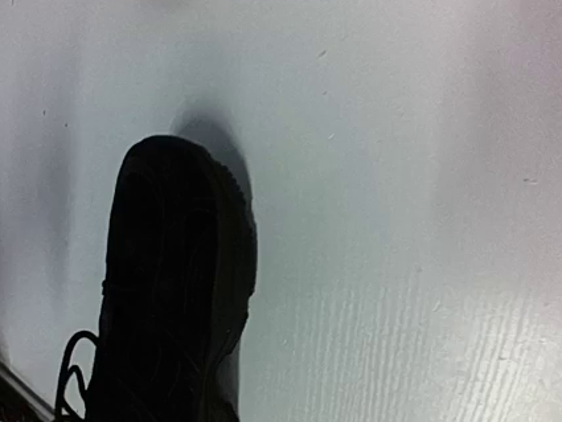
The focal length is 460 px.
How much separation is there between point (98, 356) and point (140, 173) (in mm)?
115

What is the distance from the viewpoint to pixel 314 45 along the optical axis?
26.2cm

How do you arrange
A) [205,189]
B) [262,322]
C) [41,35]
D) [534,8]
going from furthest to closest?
[41,35] > [262,322] > [205,189] > [534,8]

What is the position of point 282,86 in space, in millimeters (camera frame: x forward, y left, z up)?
(275, -1, 77)

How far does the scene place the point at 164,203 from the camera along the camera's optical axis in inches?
9.85

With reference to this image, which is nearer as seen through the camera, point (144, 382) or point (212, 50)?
point (144, 382)

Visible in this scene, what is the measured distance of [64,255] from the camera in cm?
42.1

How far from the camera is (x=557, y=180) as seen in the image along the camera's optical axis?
19.3cm

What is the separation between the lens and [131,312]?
9.78 inches

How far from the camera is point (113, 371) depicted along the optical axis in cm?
24.0

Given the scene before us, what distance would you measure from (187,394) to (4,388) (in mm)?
436

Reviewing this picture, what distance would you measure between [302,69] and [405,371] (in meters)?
0.185

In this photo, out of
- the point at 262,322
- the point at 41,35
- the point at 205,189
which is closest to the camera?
the point at 205,189

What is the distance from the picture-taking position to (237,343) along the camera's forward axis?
0.991 feet

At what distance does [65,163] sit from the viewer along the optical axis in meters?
0.413

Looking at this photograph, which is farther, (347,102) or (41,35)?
(41,35)

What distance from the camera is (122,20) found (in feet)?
1.176

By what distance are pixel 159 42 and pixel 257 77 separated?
4.09 inches

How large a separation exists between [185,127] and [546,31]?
0.242 meters

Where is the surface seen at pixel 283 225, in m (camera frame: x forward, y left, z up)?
(0.280, -0.002, -0.009)

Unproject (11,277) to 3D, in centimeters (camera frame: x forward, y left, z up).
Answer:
(49.8, 33.7, -8.0)

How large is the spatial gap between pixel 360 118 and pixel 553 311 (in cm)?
14.5
